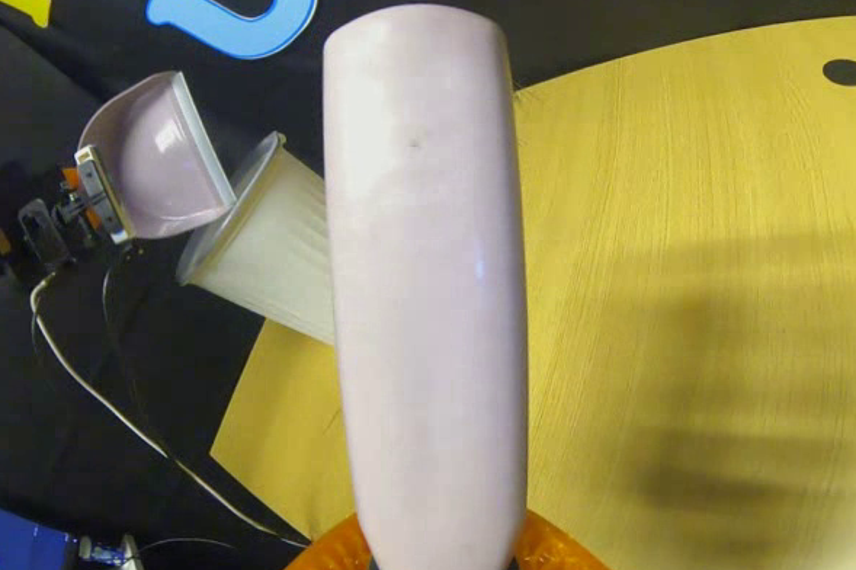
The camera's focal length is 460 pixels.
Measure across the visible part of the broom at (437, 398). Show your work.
Actual span ≈ 3.7 cm
Opposite edges: (343, 405), (526, 393)
Span in the image = sqrt((526 - 343)^2 + (405 - 393)^2) = 183 px
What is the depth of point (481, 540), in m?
0.089
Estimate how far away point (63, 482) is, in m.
0.983
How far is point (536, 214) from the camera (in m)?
0.503
